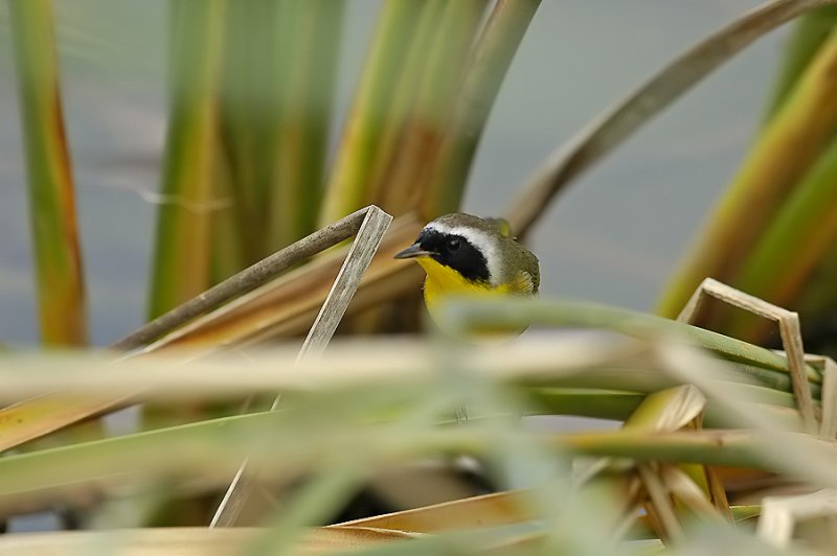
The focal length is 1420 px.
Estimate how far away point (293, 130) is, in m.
0.494
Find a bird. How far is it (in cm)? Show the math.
Position in the image: (471, 261)
Edge pixels: (396, 254), (539, 268)
Size in the image = sqrt((539 - 396)^2 + (268 - 254)^2) = 144 px
True size ≈ 5.4 cm
Distance = focal length * true size / size in the image = 1420 * 5.4 / 144 = 53.3 cm
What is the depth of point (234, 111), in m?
0.503
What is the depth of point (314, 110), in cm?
49.9
